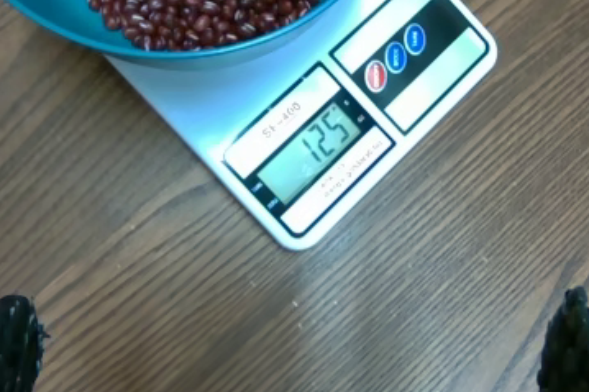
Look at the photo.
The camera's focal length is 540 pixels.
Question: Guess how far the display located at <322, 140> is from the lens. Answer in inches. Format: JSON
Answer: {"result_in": 10}

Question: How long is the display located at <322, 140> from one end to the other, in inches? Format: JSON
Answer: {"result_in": 2}

